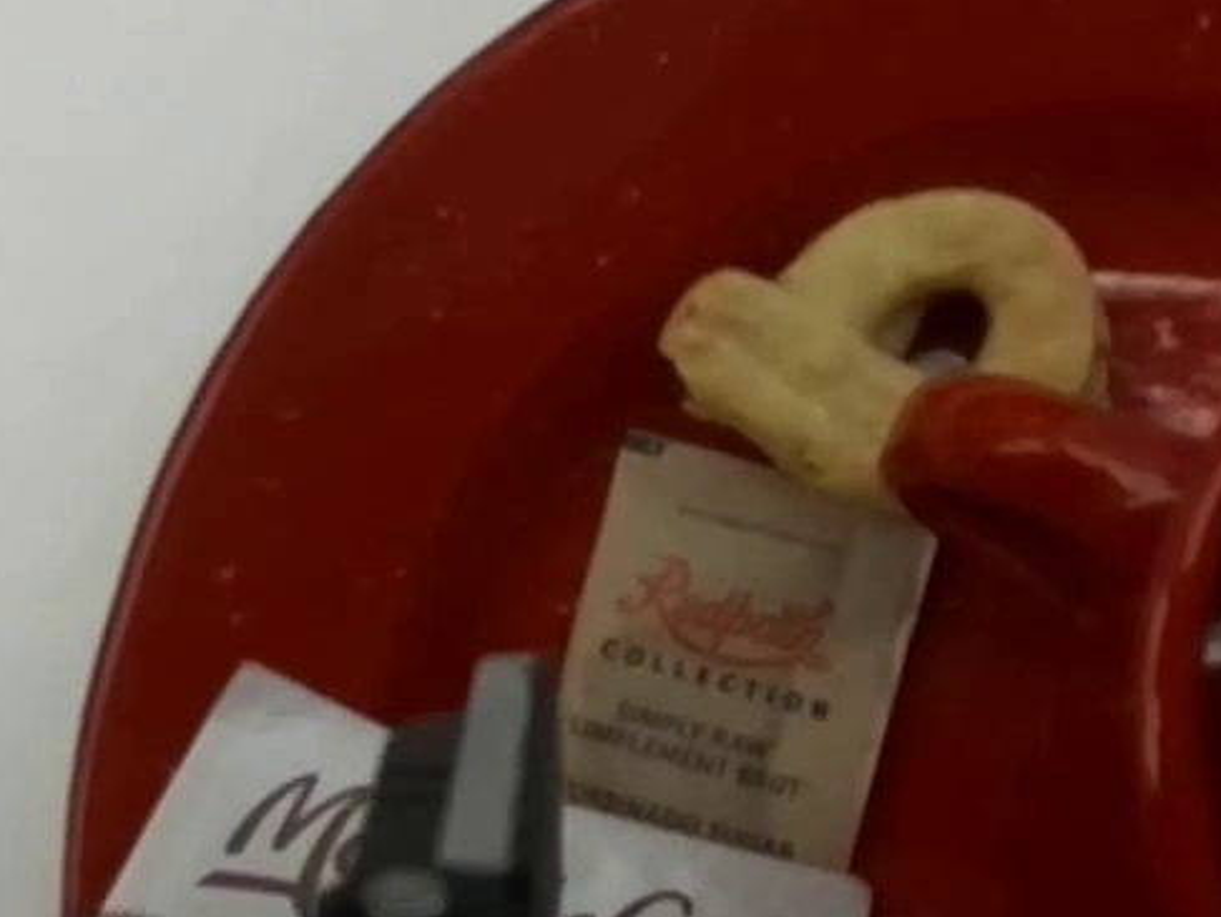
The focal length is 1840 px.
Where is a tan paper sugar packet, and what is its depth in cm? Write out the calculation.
Location: (752, 591)
Opposite edges: (576, 609), (894, 695)
Size in the image = sqrt((894 - 576)^2 + (695 - 609)^2) = 329 px
Physical size ≈ 4.1 cm
Depth = focal length * physical size / size in the image = 1840 * 4.1 / 329 = 22.9 cm
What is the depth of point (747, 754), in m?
0.23
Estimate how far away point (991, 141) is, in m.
0.23
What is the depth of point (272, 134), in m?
0.25
